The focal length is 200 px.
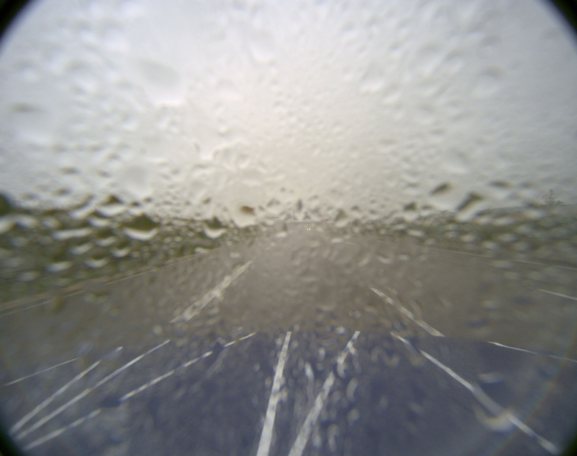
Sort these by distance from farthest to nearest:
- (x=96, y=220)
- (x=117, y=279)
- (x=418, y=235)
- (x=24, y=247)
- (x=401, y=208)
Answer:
(x=418, y=235)
(x=96, y=220)
(x=24, y=247)
(x=117, y=279)
(x=401, y=208)

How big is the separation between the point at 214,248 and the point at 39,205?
1085 cm

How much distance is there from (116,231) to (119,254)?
2.41 meters

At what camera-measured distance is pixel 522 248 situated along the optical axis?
30.1 feet

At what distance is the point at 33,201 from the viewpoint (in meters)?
11.4

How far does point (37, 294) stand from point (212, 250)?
11507mm

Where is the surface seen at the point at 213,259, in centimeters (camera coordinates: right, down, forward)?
(-441, 170, 1167)

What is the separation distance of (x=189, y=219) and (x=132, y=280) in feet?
73.4

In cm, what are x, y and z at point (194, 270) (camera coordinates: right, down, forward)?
(-406, 169, 862)

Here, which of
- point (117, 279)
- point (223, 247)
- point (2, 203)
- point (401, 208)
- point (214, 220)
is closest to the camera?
point (401, 208)

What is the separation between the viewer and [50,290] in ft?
20.4

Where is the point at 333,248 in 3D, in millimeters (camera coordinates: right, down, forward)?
(3382, 1378, 15612)

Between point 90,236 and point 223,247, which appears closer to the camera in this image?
point 90,236

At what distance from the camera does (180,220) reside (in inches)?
995

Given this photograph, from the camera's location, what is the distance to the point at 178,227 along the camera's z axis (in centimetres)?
2132

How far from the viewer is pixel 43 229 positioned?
9.92m

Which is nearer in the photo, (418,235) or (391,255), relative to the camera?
(391,255)

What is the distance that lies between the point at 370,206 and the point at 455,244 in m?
13.5

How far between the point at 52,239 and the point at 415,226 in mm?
24953

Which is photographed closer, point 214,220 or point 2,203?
point 2,203

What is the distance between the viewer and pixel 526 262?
879 centimetres

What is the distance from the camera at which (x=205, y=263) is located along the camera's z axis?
397 inches

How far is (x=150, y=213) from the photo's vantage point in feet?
66.3
